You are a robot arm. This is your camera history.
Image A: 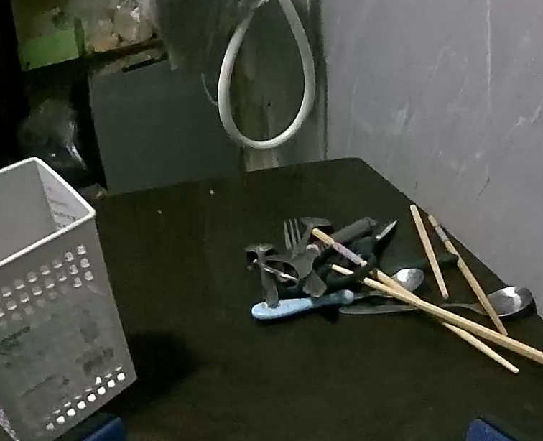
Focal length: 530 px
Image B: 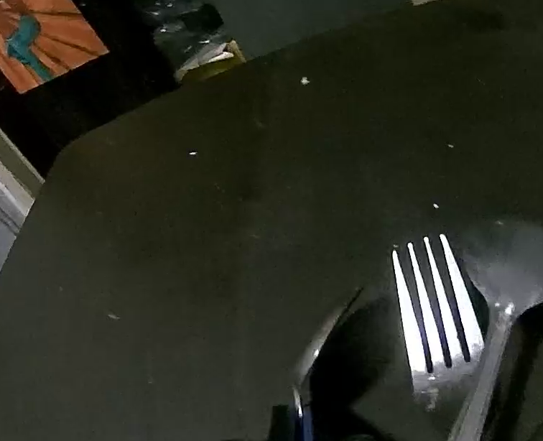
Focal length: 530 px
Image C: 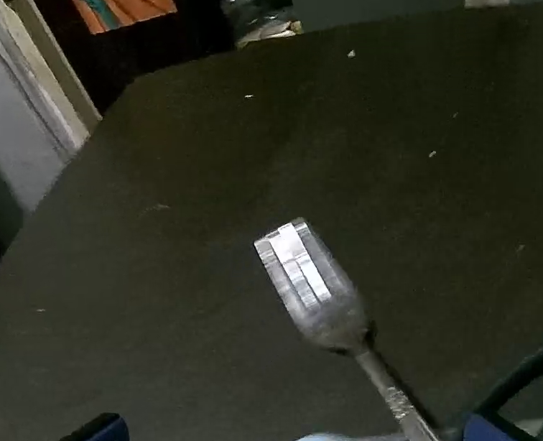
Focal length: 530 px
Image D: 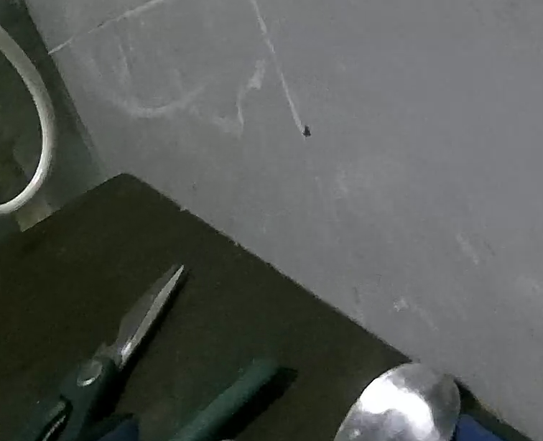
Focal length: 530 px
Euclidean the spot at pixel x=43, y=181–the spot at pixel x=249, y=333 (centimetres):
50.6
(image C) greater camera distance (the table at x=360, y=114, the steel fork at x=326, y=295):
table
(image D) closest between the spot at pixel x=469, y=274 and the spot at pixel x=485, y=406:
spot at pixel x=469, y=274
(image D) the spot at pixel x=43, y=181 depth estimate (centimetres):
63.6
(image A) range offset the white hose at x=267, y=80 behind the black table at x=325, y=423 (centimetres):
69.7
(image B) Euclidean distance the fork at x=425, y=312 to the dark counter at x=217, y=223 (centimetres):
13.0
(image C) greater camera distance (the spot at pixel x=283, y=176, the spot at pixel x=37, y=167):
spot at pixel x=37, y=167
